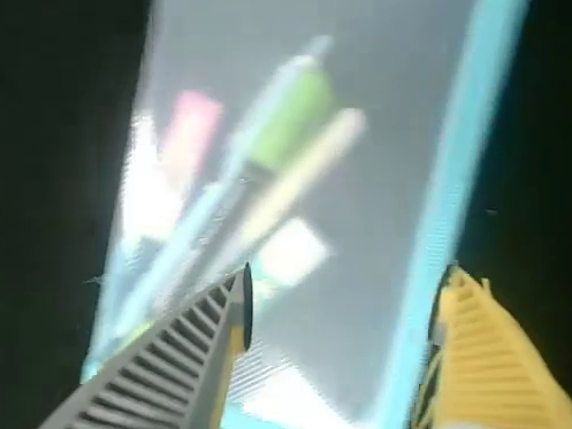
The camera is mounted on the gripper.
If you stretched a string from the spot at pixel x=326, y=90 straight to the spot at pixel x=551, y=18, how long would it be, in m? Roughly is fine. roughly 0.09 meters
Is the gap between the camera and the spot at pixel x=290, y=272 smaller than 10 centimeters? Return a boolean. false
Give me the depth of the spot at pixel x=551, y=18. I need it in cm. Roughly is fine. 19 centimeters.
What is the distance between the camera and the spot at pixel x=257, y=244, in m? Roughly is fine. It's roughly 0.23 meters from the lens.
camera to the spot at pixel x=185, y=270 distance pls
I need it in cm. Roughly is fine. Depth: 23 centimeters.
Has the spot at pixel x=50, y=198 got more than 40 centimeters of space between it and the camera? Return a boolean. false
